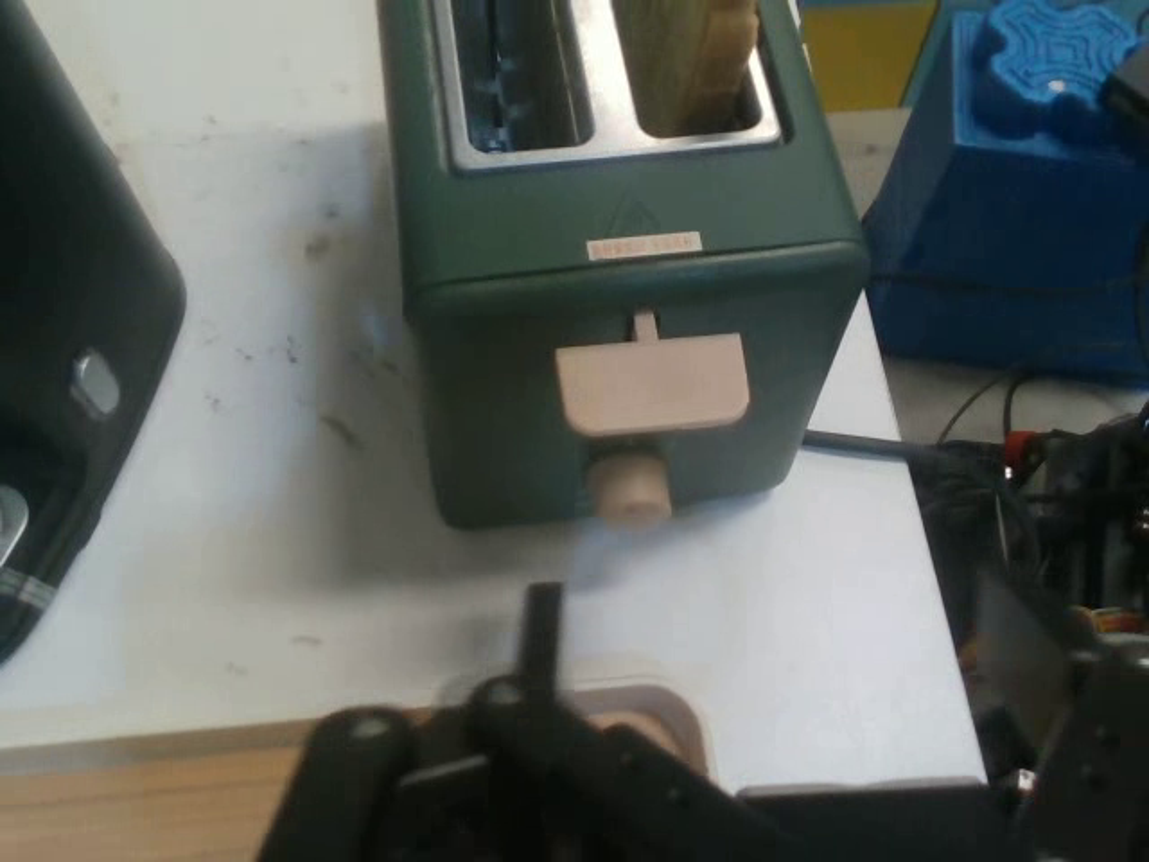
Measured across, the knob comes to 3 centimeters.
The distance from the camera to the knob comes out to 35 centimeters.
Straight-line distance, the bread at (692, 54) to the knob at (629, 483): 13 centimeters.
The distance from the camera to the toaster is 30 centimeters.
